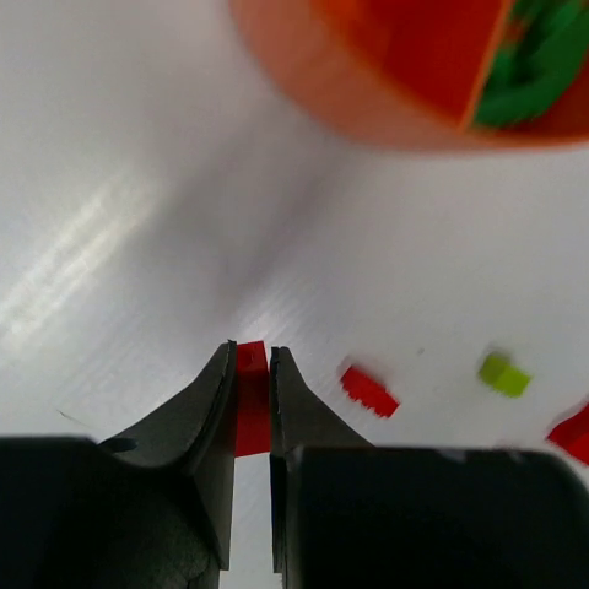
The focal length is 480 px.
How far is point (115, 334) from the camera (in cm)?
19.9
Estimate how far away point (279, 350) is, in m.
0.14
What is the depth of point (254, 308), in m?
0.21
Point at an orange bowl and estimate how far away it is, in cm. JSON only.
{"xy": [339, 86], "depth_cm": 13.0}
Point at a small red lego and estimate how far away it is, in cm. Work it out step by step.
Location: (250, 411)
Endpoints: (252, 342), (252, 454)
Size in pixels = 454 - 342 = 112 px
Real size ≈ 3.4 cm
Depth = focal length × real size / size in pixels = 480 × 3.4 / 112 = 14.6 cm
